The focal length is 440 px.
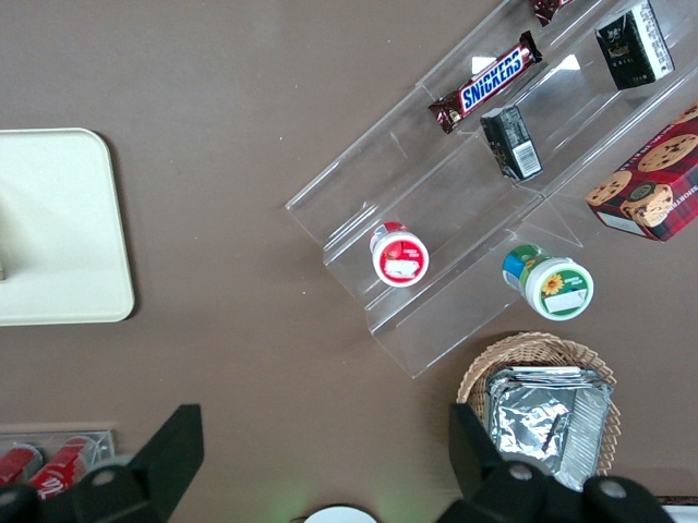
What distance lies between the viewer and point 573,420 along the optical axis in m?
0.59

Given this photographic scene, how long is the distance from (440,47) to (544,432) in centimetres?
52.0

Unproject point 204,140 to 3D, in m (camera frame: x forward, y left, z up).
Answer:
(0.534, 0.186, 0.146)

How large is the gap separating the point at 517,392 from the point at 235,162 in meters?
0.48

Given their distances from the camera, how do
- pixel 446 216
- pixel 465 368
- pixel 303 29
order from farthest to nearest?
pixel 465 368
pixel 446 216
pixel 303 29

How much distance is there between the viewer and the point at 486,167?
0.56m

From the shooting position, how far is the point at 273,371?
0.62 m

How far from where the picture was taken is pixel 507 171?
46.3cm

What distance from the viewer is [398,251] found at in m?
0.39

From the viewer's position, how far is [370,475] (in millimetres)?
674

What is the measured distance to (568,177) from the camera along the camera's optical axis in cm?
51.2

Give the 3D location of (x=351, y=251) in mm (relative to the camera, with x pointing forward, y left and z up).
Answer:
(552, 5, 9)

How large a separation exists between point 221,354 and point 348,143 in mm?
341

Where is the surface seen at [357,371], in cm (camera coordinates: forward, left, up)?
(62.6, -0.2, -16.4)

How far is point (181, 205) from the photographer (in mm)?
556

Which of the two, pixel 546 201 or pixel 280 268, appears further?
pixel 280 268

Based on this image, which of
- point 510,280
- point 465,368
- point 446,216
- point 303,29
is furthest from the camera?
point 465,368

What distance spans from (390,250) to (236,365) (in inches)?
13.68

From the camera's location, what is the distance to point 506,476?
0.10m

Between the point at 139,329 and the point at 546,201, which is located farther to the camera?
the point at 139,329

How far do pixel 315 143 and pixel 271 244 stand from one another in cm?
14.4

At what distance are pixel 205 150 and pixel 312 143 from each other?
13.3cm

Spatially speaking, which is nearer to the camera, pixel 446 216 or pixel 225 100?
pixel 225 100
